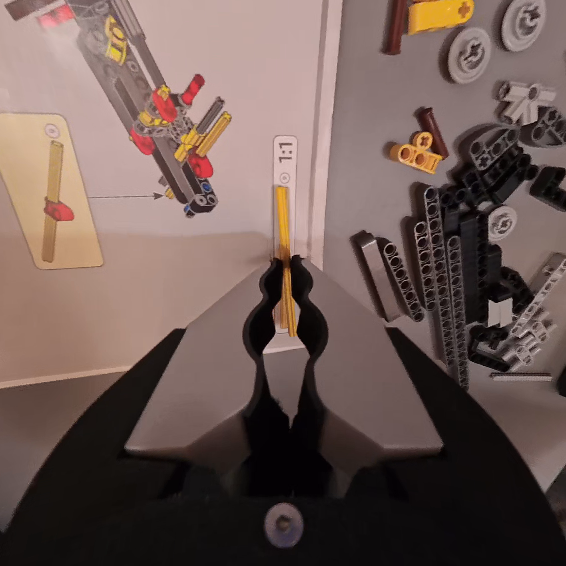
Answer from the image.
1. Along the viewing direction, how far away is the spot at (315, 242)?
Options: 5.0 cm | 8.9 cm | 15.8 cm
15.8 cm
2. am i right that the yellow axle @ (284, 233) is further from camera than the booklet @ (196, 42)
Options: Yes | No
Yes
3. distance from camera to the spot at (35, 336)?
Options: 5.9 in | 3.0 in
5.9 in
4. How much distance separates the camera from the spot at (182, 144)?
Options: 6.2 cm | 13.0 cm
13.0 cm
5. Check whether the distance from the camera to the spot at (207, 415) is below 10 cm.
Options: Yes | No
Yes
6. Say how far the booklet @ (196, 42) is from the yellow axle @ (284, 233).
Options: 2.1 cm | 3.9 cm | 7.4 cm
7.4 cm
